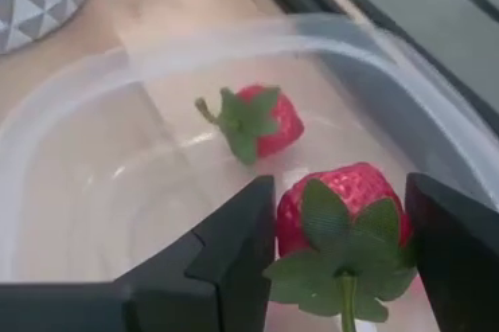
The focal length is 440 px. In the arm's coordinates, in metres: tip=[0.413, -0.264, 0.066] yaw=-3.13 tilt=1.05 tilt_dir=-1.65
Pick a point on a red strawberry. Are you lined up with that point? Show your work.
Red strawberry: pixel (357, 180)
Spot straight below the gripper: (342, 190)
Gap right in the image ~ 0.001 m
Gap up in the image ~ -0.002 m
Image right, in the arm's axes = (cos(yaw), sin(yaw)) = (cos(-3.13), sin(-3.13)) = (-1.000, -0.012)
Image up, in the arm's axes = (-sin(yaw), cos(yaw)) = (0.012, -1.000)
Move = gap right * image right + gap up * image up = 0.001 * (-1.000, -0.012) + (-0.002) * (0.012, -1.000) = (-0.001, 0.002) m
New position = tip + move = (0.413, -0.264) + (-0.001, 0.002) = (0.412, -0.262) m
Length of the move = sqrt((-0.001)**2 + 0.002**2) = 0.002 m
Lined up (within 0.02 m)? 0.002 < 0.02, so yes
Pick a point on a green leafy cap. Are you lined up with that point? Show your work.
Green leafy cap: pixel (246, 121)
Spot straight below the gripper: (342, 190)
Gap right in the image ~ -0.025 m
Gap up in the image ~ 0.053 m
Image right, in the arm's axes = (cos(yaw), sin(yaw)) = (cos(-3.13), sin(-3.13)) = (-1.000, -0.012)
Image up, in the arm's axes = (-sin(yaw), cos(yaw)) = (0.012, -1.000)
Move = gap right * image right + gap up * image up = -0.025 * (-1.000, -0.012) + 0.053 * (0.012, -1.000) = (0.026, -0.053) m
New position = tip + move = (0.413, -0.264) + (0.026, -0.053) = (0.439, -0.317) m
Length of the move = sqrt(0.026**2 + (-0.053)**2) = 0.059 m
Lined up (within 0.02 m)? 0.059 >= 0.02, so no
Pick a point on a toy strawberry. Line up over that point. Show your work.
Toy strawberry: pixel (342, 269)
Spot straight below the gripper: (342, 190)
Gap right in the image ~ -0.002 m
Gap up in the image ~ -0.020 m
Image right, in the arm's axes = (cos(yaw), sin(yaw)) = (cos(-3.13), sin(-3.13)) = (-1.000, -0.012)
Image up, in the arm's axes = (-sin(yaw), cos(yaw)) = (0.012, -1.000)
Move = gap right * image right + gap up * image up = -0.002 * (-1.000, -0.012) + (-0.020) * (0.012, -1.000) = (0.002, 0.020) m
New position = tip + move = (0.413, -0.264) + (0.002, 0.020) = (0.415, -0.244) m
Length of the move = sqrt(0.002**2 + 0.020**2) = 0.02010 m
Lined up to begin with (within 0.02 m)? 0.02010 >= 0.02, so no
